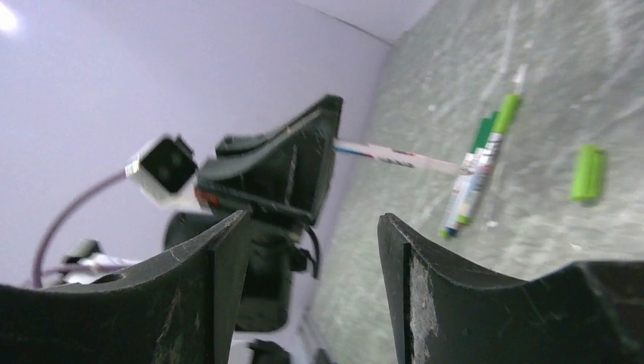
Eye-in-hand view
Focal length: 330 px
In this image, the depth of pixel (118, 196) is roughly 28.0 inches.
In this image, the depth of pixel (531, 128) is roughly 12.1 inches.
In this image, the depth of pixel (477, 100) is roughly 16.2 inches.
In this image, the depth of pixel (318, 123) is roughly 8.9 inches.
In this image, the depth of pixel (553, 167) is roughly 10.7 inches.
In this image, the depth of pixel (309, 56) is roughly 33.1 inches.
